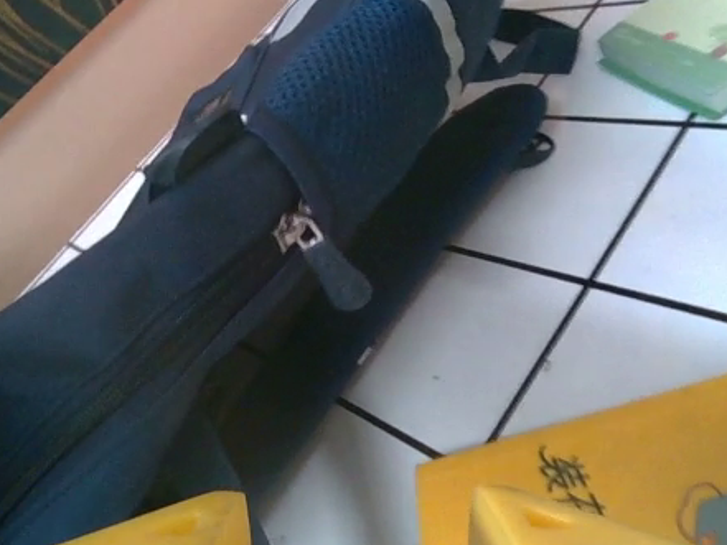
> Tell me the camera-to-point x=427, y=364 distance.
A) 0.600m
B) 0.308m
B) 0.308m
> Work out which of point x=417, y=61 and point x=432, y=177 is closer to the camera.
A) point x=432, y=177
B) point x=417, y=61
B) point x=417, y=61
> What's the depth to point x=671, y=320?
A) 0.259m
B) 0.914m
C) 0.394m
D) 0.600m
A) 0.259m
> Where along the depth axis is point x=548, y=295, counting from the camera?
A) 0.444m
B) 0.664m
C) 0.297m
C) 0.297m
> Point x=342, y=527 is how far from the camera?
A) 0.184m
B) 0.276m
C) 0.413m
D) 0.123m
B) 0.276m
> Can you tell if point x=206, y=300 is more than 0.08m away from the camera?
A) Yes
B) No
A) Yes
